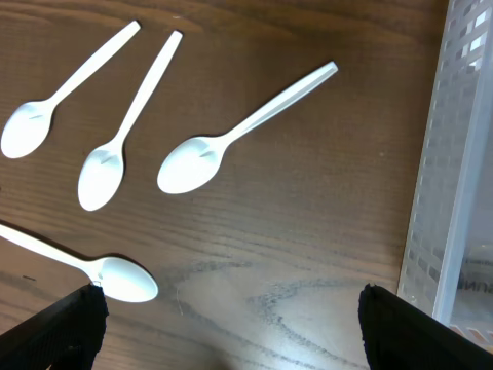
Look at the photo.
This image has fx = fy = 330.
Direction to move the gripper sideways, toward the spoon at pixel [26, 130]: left.
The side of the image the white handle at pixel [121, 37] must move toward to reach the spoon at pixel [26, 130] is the left.
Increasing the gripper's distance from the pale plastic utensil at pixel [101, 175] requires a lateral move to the right.
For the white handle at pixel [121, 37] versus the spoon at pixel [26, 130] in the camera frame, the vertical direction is up.
